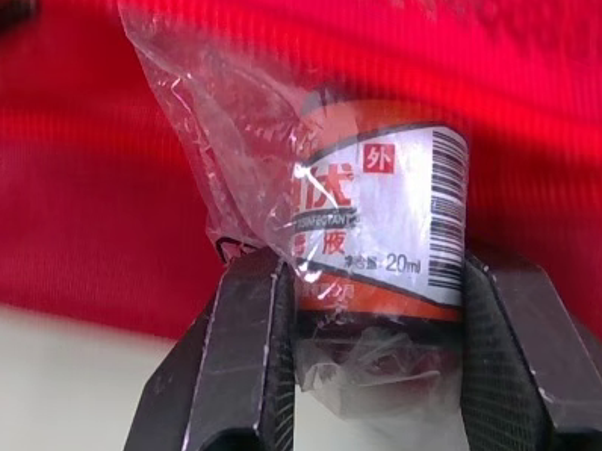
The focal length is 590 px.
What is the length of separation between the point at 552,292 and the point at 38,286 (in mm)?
96

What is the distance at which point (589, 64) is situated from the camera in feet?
0.273

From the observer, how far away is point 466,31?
83 mm

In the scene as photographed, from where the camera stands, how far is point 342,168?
0.078 meters

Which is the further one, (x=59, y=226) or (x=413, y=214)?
(x=59, y=226)

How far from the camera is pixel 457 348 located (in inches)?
3.09

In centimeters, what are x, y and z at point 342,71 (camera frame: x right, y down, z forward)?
(0.5, -2.0, 7.7)

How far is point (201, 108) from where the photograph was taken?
87 millimetres

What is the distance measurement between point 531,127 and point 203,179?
48 mm

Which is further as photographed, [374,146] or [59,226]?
[59,226]

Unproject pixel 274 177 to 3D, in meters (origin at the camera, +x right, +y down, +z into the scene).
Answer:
(-0.004, -0.007, 0.084)

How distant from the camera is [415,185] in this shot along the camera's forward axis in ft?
0.253

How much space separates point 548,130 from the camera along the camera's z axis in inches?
3.26

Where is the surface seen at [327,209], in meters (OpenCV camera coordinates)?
(0.004, -0.002, 0.079)

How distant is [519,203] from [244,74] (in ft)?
0.152

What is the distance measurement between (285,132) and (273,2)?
0.017 m

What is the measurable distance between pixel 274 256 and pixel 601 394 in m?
0.043

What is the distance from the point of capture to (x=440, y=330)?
77 millimetres

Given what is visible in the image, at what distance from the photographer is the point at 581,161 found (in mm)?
84

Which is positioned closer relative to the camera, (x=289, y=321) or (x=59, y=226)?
(x=289, y=321)
